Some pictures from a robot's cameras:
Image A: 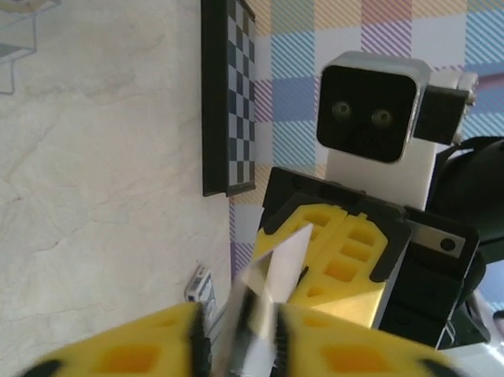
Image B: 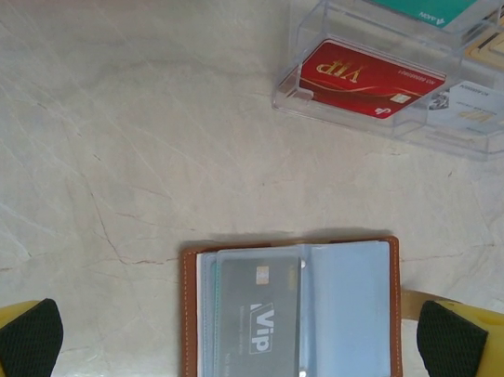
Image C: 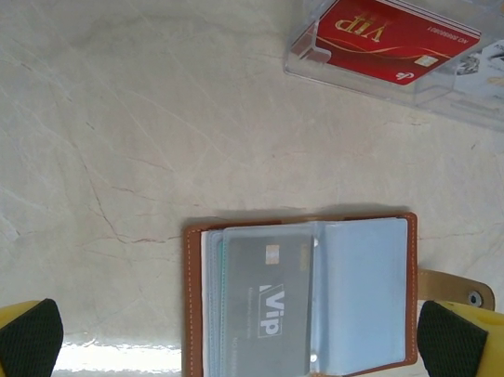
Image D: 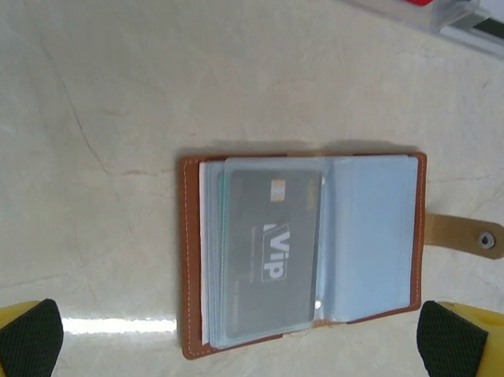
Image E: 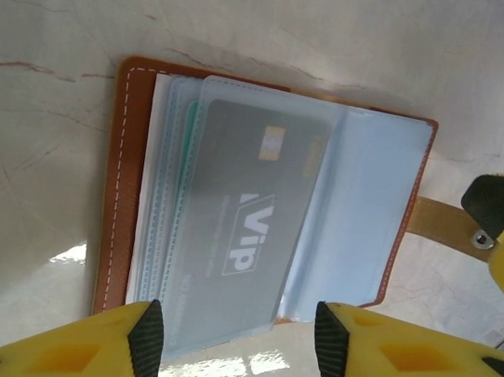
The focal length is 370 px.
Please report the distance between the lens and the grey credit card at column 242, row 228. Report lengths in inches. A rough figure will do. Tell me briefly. 5 in, roughly.
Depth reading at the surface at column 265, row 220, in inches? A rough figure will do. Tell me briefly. Looks like 5 in.
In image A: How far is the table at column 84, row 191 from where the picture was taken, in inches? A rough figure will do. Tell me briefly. Close to 13 in.
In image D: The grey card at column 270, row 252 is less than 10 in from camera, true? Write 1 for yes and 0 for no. 1
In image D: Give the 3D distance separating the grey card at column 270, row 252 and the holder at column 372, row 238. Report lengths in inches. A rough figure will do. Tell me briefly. roughly 3 in
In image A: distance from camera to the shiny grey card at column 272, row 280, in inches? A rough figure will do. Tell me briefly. About 4 in from the camera.
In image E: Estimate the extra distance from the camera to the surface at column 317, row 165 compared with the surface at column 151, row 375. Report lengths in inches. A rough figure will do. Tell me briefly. Just about 2 in.
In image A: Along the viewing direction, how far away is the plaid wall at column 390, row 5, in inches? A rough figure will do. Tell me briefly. It's about 27 in away.
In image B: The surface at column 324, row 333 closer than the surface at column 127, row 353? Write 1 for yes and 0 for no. 0
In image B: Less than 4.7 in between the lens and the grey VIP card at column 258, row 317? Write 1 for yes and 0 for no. 0
